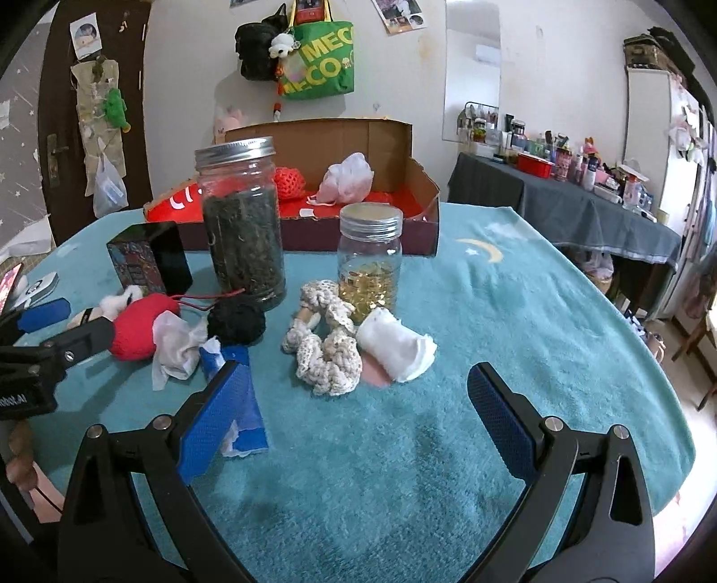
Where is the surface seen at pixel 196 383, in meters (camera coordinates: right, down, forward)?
(-0.098, 0.060, 0.143)

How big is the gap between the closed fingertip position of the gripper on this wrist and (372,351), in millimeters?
36

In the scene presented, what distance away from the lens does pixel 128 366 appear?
0.144m

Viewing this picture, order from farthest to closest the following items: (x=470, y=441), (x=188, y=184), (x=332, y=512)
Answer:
(x=188, y=184) > (x=470, y=441) > (x=332, y=512)

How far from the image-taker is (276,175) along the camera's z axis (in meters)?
0.401

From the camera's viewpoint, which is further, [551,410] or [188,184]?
[188,184]

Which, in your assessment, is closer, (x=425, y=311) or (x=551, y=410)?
(x=551, y=410)

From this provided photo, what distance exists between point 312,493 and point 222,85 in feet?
5.408

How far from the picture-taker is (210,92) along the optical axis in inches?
41.95

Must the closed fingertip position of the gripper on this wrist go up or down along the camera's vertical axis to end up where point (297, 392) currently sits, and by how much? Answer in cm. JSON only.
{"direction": "down", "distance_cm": 2.4}

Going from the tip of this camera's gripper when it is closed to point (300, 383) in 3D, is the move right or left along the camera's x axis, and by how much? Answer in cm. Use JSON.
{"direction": "left", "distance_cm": 3.3}

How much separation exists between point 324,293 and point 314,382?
0.063m

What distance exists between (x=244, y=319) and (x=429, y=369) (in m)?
0.119

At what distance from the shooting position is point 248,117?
3.804 ft

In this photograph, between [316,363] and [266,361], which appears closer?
[316,363]

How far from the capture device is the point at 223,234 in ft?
0.553

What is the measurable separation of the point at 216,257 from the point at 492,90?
58.74 inches

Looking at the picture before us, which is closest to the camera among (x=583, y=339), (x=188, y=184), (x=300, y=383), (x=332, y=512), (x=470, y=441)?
(x=332, y=512)

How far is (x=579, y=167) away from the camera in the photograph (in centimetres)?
90.8

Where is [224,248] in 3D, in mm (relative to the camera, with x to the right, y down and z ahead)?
(-91, -26, 175)

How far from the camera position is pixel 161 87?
1.007m

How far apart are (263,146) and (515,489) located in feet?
0.788

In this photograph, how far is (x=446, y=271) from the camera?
0.263 metres

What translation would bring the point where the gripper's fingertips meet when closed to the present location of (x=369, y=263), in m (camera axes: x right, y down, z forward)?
(0.007, -0.051, 0.046)

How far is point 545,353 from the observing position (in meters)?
0.164

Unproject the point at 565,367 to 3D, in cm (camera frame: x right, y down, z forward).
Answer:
(15.0, 5.8, 15.0)

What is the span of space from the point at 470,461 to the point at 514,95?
5.198ft
